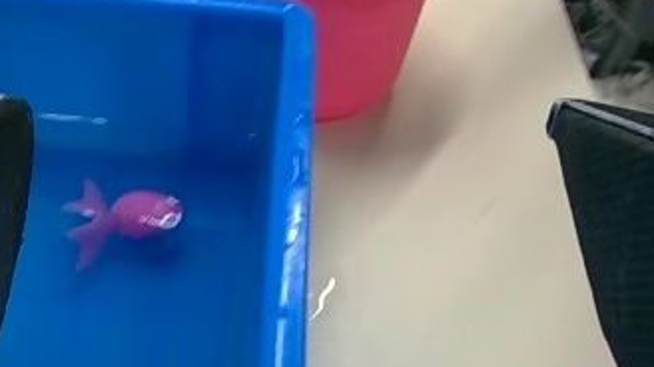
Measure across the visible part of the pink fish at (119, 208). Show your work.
True size: about 3.2 cm
Opposite edges: (68, 232), (157, 191)
Apparent size = sqrt((157 - 68)^2 + (232 - 191)^2) = 98 px
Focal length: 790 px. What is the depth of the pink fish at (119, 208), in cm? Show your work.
Depth = focal length * true size / apparent size = 790 * 3.2 / 98 = 25.8 cm
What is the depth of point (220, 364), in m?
0.230
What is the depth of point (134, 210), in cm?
25.9
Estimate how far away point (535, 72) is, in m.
0.377
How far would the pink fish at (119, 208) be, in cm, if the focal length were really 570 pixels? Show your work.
Depth = focal length * true size / apparent size = 570 * 3.2 / 98 = 18.6 cm
